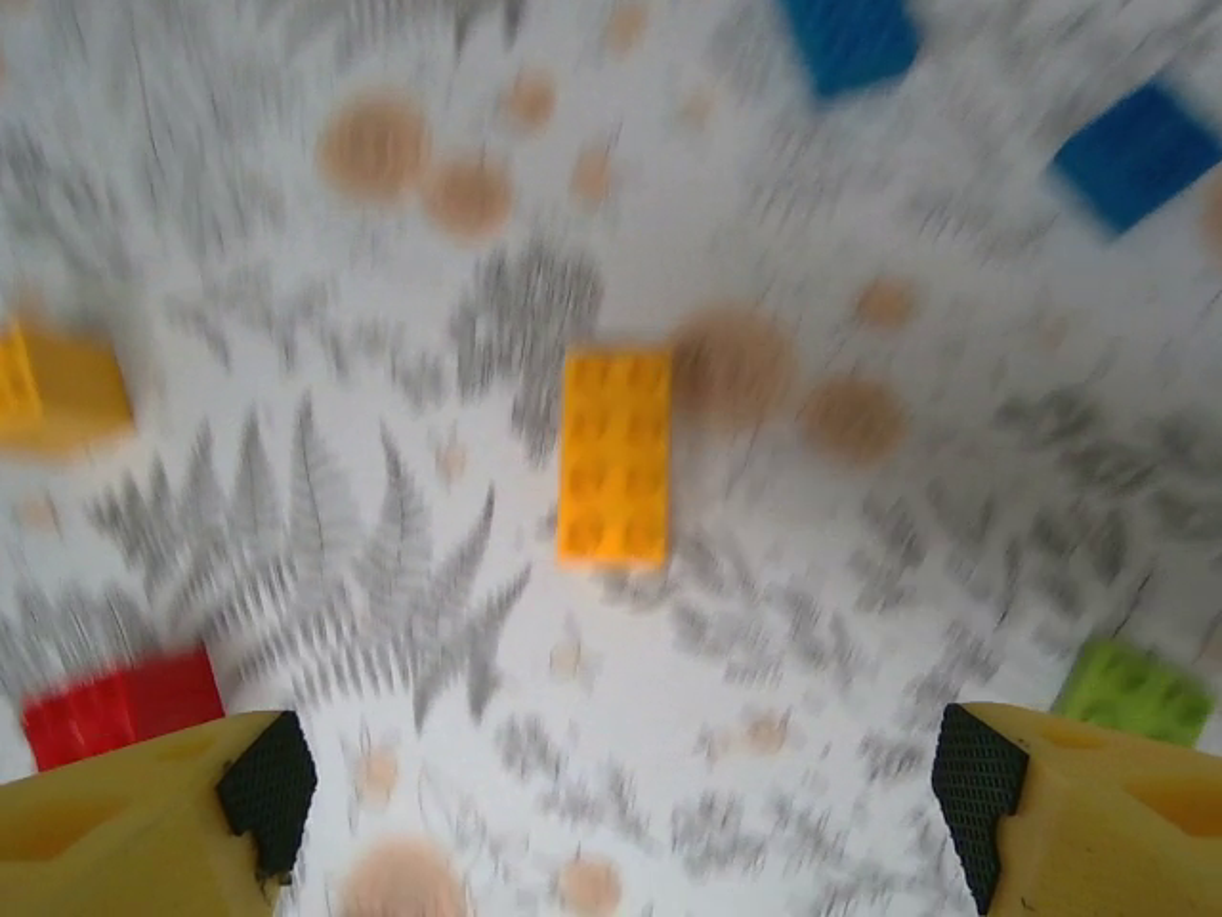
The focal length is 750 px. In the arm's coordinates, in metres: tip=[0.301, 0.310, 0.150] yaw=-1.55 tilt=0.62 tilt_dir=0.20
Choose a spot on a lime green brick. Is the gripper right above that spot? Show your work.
Lime green brick: at (1121, 688)
Going straight down, the gripper lands at: (676, 648)
Error right in the picture ≈ 0.123 m
Error up in the picture ≈ -0.012 m
Picture right, in the arm's axes = (cos(yaw), sin(yaw)) = (cos(-1.55), sin(-1.55)) = (0.021, -1.000)
Picture up, in the arm's axes = (-sin(yaw), cos(yaw)) = (1.000, 0.021)
Move = error right * picture right + error up * picture up = 0.123 * (0.021, -1.000) + (-0.012) * (1.000, 0.021) = (-0.009, -0.123) m
Target = tip + move = (0.301, 0.310) + (-0.009, -0.123) = (0.292, 0.187) m
Length of the move = sqrt((-0.009)^2 + (-0.123)^2) = 0.123 m
Lined up (within 0.02 m)? 0.123 >= 0.02, so no
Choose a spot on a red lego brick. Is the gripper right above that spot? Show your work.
Red lego brick: at (163, 696)
Going straight down, the gripper lands at: (676, 648)
Error right in the picture ≈ -0.151 m
Error up in the picture ≈ -0.012 m
Picture right, in the arm's axes = (cos(yaw), sin(yaw)) = (cos(-1.55), sin(-1.55)) = (0.021, -1.000)
Picture up, in the arm's axes = (-sin(yaw), cos(yaw)) = (1.000, 0.021)
Move = error right * picture right + error up * picture up = -0.151 * (0.021, -1.000) + (-0.012) * (1.000, 0.021) = (-0.015, 0.151) m
Target = tip + move = (0.301, 0.310) + (-0.015, 0.151) = (0.286, 0.461) m
Length of the move = sqrt((-0.015)^2 + 0.151^2) = 0.152 m
Lined up (within 0.02 m)? 0.152 >= 0.02, so no
